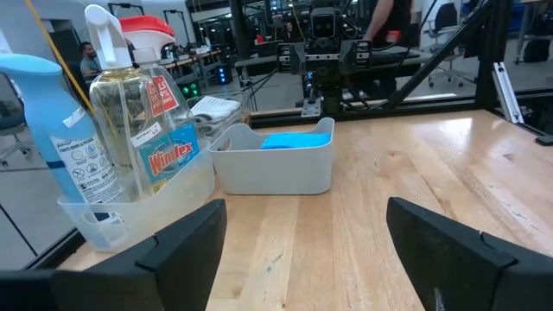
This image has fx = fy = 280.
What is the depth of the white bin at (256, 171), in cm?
42.0
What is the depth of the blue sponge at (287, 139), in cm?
43.9
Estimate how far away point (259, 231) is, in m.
0.364
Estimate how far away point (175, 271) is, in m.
0.066
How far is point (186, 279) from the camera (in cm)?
7.2
